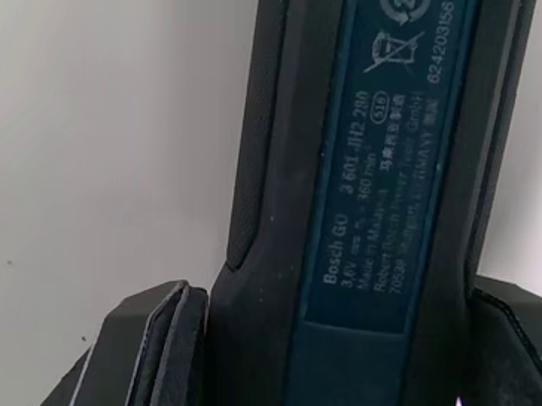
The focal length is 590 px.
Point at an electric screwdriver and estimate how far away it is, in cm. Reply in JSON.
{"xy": [393, 11], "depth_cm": 6.4}
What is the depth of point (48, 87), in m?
0.099
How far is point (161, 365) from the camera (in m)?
0.069
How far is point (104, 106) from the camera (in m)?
0.099
